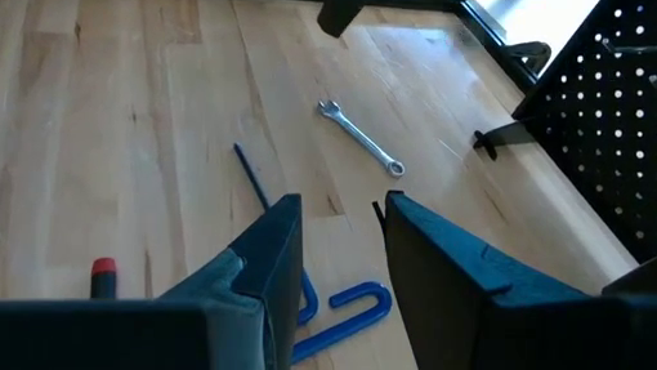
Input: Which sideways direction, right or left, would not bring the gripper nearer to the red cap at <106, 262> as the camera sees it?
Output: Right
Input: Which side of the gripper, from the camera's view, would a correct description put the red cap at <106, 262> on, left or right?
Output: Left
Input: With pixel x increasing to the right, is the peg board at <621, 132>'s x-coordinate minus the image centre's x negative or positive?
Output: Positive
